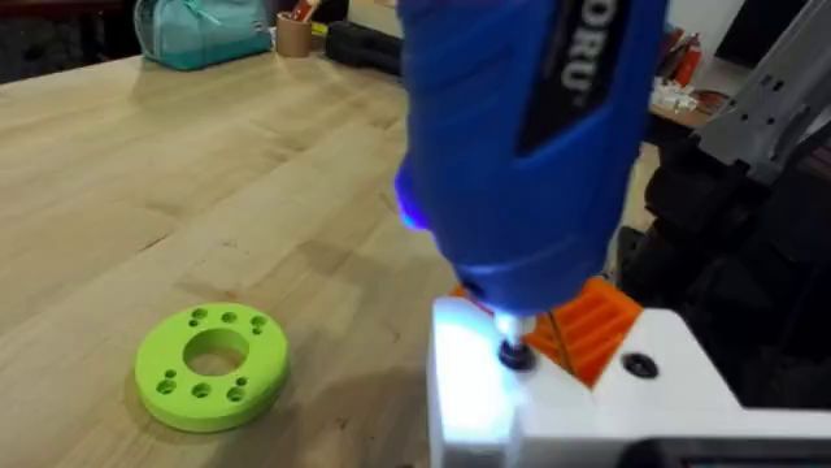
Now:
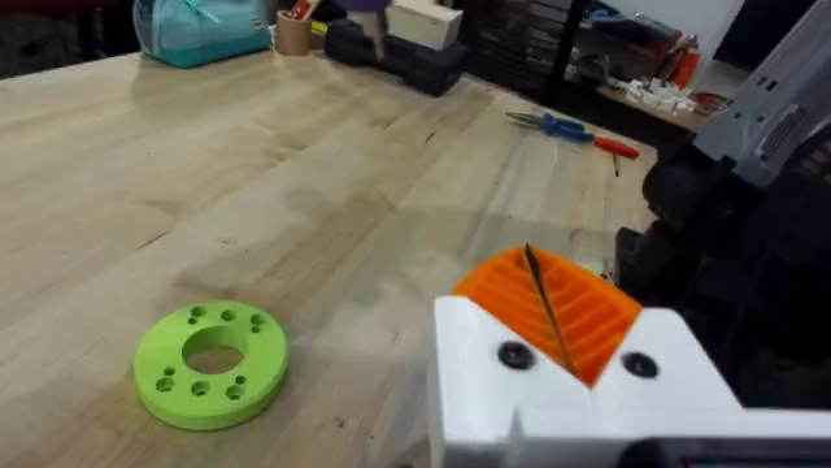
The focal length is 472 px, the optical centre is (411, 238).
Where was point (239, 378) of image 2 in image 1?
[240, 380]
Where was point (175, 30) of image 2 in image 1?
[176, 33]
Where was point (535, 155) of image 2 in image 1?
hidden
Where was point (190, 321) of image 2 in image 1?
[191, 323]
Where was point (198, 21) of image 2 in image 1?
[198, 23]
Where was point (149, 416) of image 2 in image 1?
[151, 419]
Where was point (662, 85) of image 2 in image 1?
[664, 83]
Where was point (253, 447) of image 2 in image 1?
[255, 449]
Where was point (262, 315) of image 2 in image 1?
[263, 316]
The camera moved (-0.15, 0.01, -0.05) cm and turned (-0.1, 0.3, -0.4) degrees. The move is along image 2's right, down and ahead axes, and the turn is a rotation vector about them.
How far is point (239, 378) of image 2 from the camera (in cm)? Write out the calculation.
Same point in image 1: (240, 380)
Lens distortion: small
Corrected for the turn = (240, 380) rotated by (0.1, -0.3, 0.4) degrees = (236, 378)
Disparity in x = 236 - 239 = -3 px, too small to triangulate
Depth ≈ 29.0 cm
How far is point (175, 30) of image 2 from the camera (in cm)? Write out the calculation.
Same point in image 1: (176, 33)
Lens distortion: small
Corrected for the turn = (176, 33) rotated by (0.1, -0.3, 0.4) degrees = (174, 30)
Disparity in x = 174 - 175 = -1 px, too small to triangulate
Depth ≈ 64.5 cm
